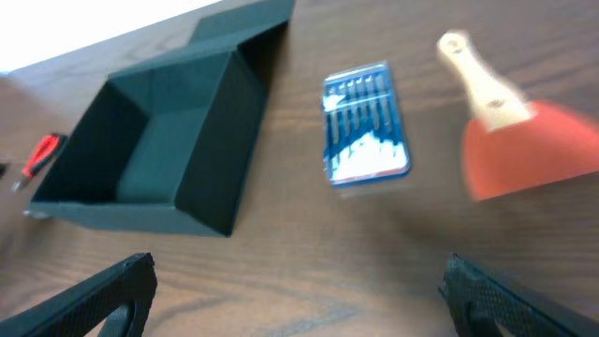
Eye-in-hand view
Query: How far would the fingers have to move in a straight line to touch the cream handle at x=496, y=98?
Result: 24.7 cm
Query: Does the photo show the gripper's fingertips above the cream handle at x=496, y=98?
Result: no
